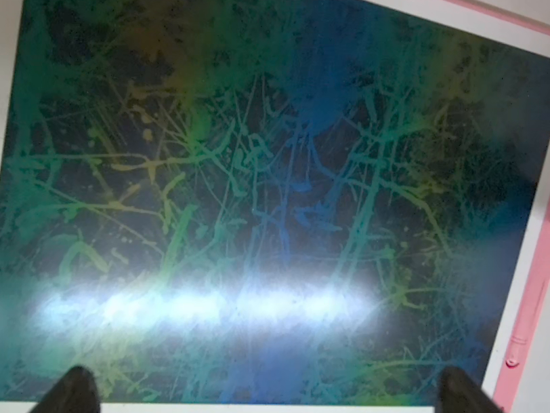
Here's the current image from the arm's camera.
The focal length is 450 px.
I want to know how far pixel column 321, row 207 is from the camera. 19.8cm.
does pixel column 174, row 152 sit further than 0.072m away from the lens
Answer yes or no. Yes.
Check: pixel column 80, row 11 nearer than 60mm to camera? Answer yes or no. No.
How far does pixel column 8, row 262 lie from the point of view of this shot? 16.8cm.
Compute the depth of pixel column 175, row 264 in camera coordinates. 18.7cm.
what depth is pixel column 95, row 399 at 10.2cm.
